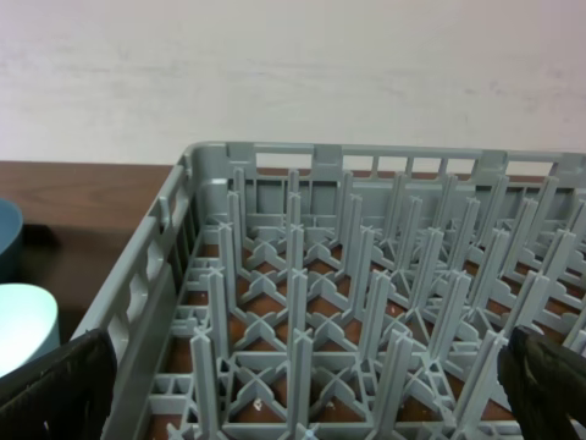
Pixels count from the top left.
Prompt: At what distance from the camera does point (122,77) appear in centimetres? Digits only.
Response: 54.7

Prompt: What's the front-to-back distance from point (424,216) to point (438,137), relative to the camera in centimetres? Digits only.
Response: 14.8

Prompt: Would you say point (222,106) sits under 80 cm away from the camera? (Y/N)
Response: Y

Prompt: What is the depth value of point (361,98) in centimetres? Digits only.
Response: 56.1

